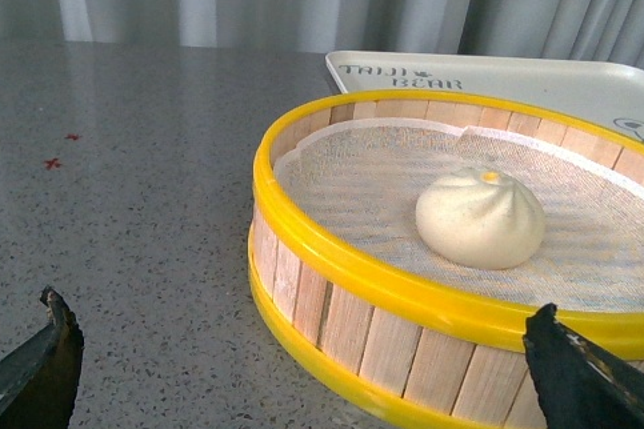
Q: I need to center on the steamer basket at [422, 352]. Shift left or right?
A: Right
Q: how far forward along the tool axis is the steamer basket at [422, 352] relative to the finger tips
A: 6.0 cm
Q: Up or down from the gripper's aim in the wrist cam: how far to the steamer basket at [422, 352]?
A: Down by 6.7 cm
